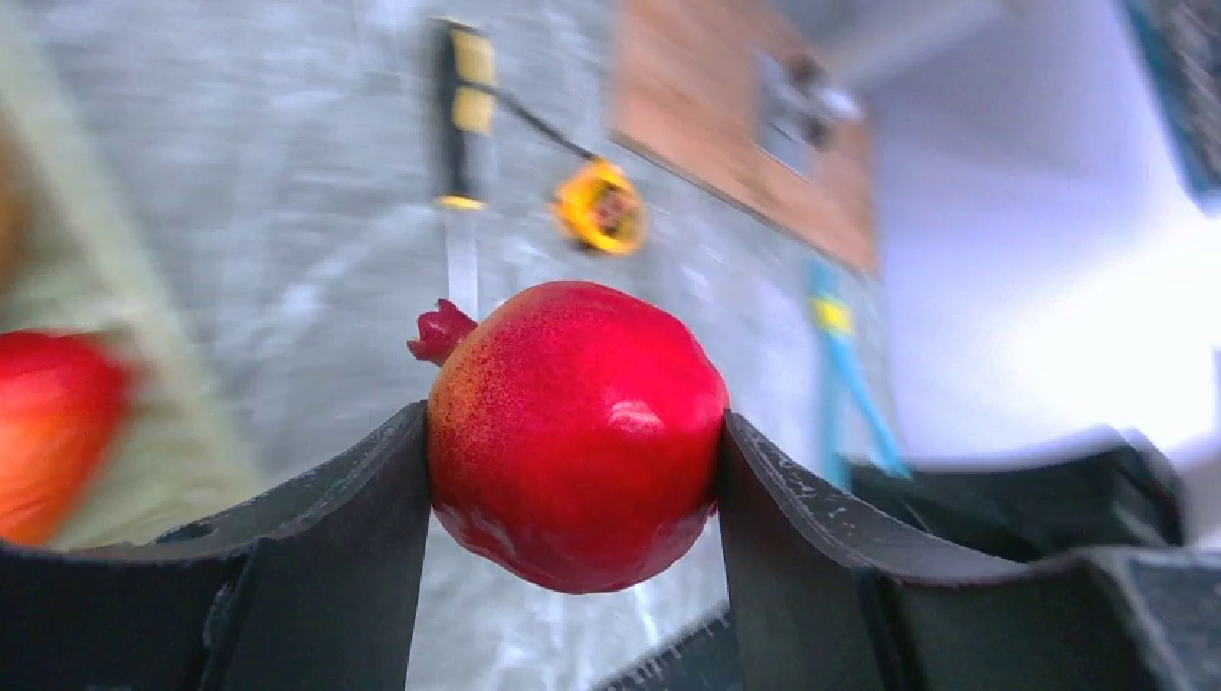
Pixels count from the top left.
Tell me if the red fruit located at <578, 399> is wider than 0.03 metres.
yes
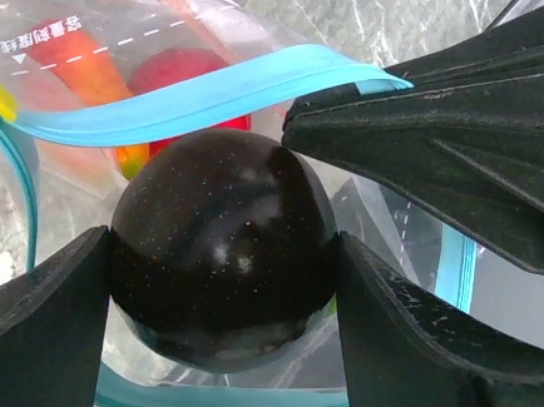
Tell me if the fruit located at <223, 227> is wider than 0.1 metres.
no
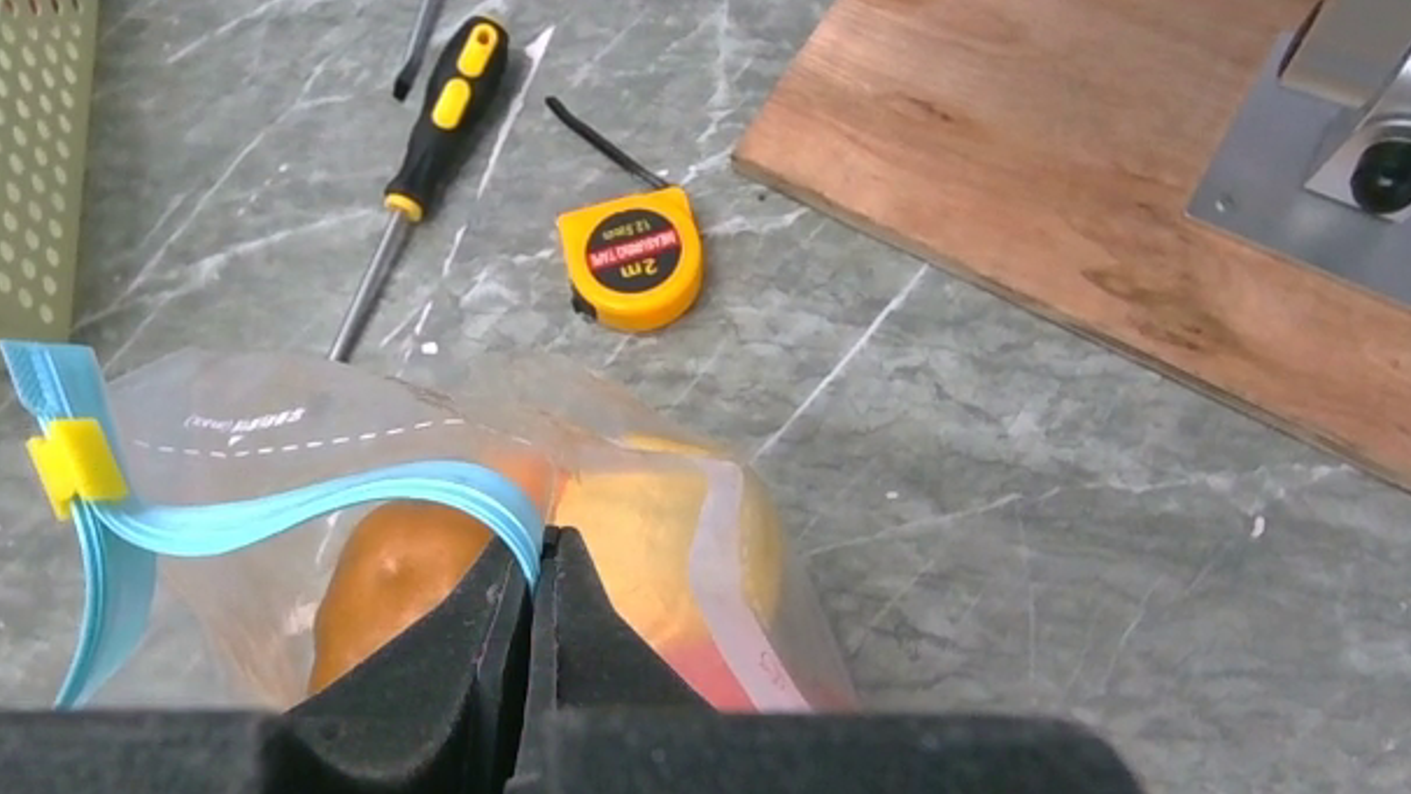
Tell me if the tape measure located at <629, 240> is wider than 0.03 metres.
yes
